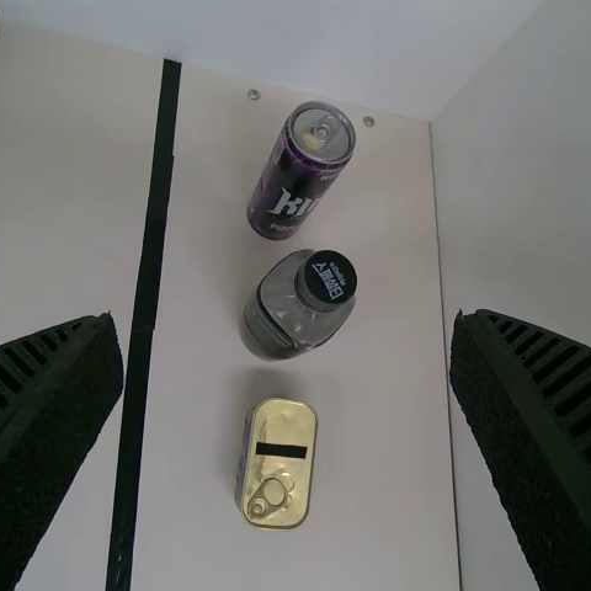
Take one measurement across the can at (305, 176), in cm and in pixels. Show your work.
Physical size ~ 5.2 cm
Edges: (272, 154), (327, 190)
Size in the image = sqrt((327 - 272)**2 + (190 - 154)**2) = 66 px
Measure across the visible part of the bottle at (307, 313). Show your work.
Physical size ~ 6.4 cm
Edges: (267, 273), (330, 336)
Size in the image = sqrt((330 - 267)**2 + (336 - 273)**2) = 89 px
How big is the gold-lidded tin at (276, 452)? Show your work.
Physical size ~ 10.1 cm
Edges: (269, 529), (282, 399)
Size in the image = sqrt((282 - 269)**2 + (529 - 399)**2) = 131 px
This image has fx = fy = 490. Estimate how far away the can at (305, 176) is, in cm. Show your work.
Depth = focal length * physical size / size in the image = 490 * 5.2 / 66 = 38.6 cm
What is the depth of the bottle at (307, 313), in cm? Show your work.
Depth = focal length * physical size / size in the image = 490 * 6.4 / 89 = 35.2 cm
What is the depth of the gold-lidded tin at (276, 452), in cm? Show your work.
Depth = focal length * physical size / size in the image = 490 * 10.1 / 131 = 37.8 cm
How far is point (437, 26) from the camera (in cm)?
47.7
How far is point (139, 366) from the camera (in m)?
0.420
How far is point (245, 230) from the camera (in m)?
0.487
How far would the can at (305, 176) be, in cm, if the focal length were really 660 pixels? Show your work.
Depth = focal length * physical size / size in the image = 660 * 5.2 / 66 = 52.0 cm
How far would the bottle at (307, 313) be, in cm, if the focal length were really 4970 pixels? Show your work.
Depth = focal length * physical size / size in the image = 4970 * 6.4 / 89 = 357.4 cm
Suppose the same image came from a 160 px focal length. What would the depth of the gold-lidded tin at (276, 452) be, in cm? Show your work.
Depth = focal length * physical size / size in the image = 160 * 10.1 / 131 = 12.3 cm
